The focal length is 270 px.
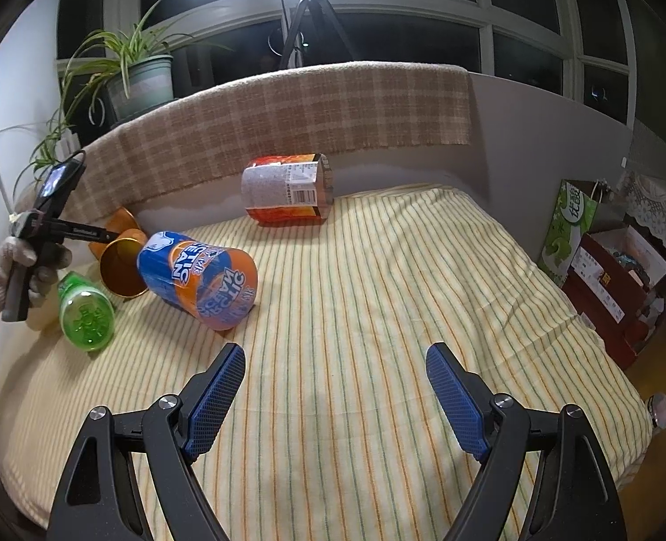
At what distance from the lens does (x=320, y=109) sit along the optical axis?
1.035 feet

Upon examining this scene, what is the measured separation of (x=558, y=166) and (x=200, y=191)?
695 mm

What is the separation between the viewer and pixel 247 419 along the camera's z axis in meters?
0.149

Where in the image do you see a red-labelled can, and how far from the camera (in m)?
(286, 196), 0.293 m

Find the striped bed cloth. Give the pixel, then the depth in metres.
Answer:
(407, 289), 0.220 metres

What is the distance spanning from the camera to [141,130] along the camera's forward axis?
0.920 feet

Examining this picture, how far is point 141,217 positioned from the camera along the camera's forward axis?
1.199 ft

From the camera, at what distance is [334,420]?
0.145 meters

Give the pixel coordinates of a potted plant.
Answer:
[138, 81]

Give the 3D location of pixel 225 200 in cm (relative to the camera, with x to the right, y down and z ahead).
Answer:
(-16.2, -10.5, 37.6)

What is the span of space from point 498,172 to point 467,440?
49.3cm

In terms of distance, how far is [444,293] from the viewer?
0.684 ft

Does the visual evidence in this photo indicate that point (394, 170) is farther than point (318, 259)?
Yes

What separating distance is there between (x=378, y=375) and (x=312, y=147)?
30.6 cm

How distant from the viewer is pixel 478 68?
0.903m

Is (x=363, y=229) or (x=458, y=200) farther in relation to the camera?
(x=458, y=200)

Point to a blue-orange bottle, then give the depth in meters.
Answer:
(200, 284), 0.173 meters

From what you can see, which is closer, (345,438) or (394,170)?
(345,438)

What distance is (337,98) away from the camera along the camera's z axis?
12.12 inches

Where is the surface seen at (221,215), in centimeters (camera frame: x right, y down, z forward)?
(-17.2, -8.5, 39.0)

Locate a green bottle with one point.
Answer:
(87, 319)

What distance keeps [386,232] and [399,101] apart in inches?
7.90
